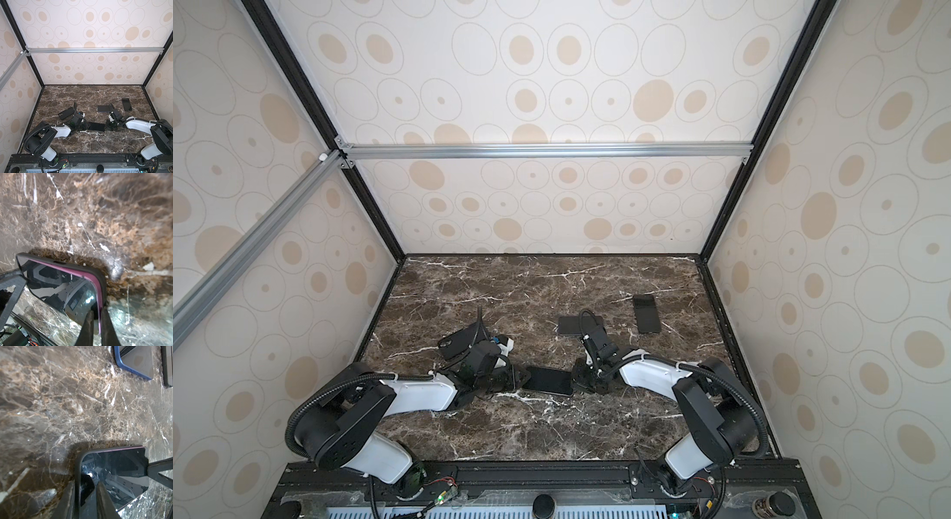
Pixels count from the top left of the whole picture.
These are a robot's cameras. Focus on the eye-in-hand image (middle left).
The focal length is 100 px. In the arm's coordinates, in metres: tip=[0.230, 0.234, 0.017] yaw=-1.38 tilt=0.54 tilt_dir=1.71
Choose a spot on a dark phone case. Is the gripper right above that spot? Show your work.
Dark phone case: at (103, 287)
Spot straight below the gripper: (96, 313)
Error right in the picture ≈ 0.003 m
Error up in the picture ≈ 0.027 m
Picture right, in the arm's axes = (cos(yaw), sin(yaw)) = (cos(-1.38), sin(-1.38)) = (0.190, -0.982)
Picture up, in the arm's axes = (-sin(yaw), cos(yaw)) = (0.982, 0.190)
Move = error right * picture right + error up * picture up = 0.003 * (0.190, -0.982) + 0.027 * (0.982, 0.190) = (0.027, 0.002) m
Goal = tip + move = (0.230, 0.234) + (0.027, 0.002) = (0.257, 0.236) m
Length of the move = sqrt(0.027^2 + 0.002^2) = 0.027 m
Lined up (within 0.02 m)? 0.027 >= 0.02, so no
